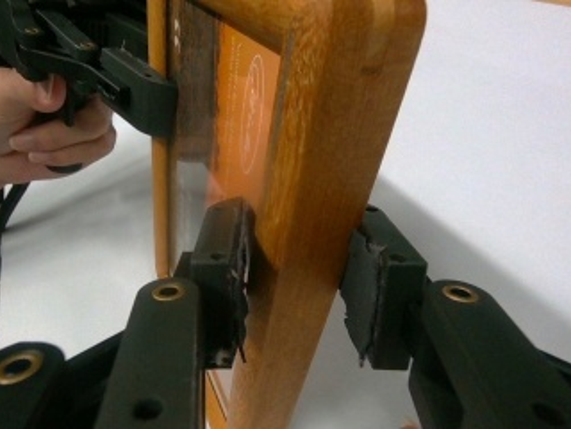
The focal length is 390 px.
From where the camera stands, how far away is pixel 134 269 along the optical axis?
0.826ft

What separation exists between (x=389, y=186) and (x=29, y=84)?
0.680ft

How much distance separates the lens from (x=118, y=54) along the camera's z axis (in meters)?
0.153

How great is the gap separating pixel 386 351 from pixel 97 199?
302 millimetres

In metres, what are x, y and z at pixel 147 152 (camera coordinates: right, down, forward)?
(-0.128, -0.057, 0.349)

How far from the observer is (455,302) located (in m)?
0.069

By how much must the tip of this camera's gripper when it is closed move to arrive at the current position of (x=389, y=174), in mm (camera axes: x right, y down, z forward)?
(67, -32, 142)

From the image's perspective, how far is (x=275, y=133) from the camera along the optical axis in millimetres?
71

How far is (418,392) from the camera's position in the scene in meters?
0.072

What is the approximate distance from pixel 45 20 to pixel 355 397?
0.218 meters

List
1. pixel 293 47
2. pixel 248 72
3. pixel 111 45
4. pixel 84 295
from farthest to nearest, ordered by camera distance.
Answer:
pixel 84 295 → pixel 111 45 → pixel 248 72 → pixel 293 47

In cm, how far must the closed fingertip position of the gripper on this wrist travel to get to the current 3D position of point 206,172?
4.2

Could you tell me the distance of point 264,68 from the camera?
0.079 metres

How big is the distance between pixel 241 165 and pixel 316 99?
0.034 m

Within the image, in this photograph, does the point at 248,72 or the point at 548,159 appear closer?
the point at 248,72

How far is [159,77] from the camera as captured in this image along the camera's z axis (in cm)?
14.9

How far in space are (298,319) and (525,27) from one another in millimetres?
357

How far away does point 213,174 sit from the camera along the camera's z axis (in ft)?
0.430

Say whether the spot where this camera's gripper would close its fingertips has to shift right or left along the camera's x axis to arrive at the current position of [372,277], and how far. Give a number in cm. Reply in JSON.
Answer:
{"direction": "right", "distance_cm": 1.7}

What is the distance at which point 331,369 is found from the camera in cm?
18.0

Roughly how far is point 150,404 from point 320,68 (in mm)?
53

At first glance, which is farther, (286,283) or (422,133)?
(422,133)

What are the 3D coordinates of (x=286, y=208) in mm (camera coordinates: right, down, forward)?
(0, -1, 74)

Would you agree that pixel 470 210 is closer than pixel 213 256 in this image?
No

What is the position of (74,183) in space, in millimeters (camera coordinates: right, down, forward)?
(-197, -29, 345)

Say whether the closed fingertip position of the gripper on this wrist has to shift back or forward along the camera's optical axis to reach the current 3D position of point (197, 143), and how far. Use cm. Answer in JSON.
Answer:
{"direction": "forward", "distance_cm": 2.7}

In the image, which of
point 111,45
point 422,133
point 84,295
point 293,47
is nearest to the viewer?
point 293,47
